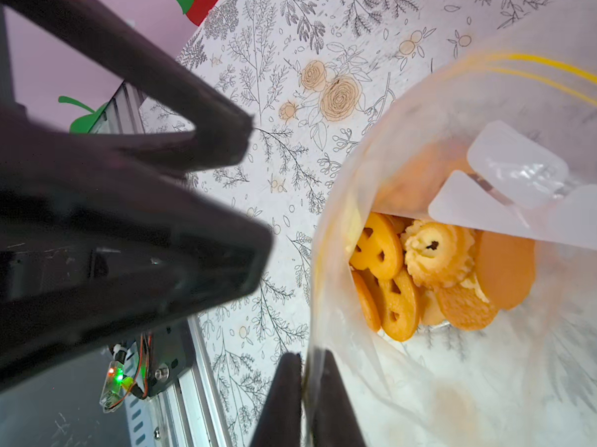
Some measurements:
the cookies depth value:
17.6 cm
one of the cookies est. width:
3.3 cm
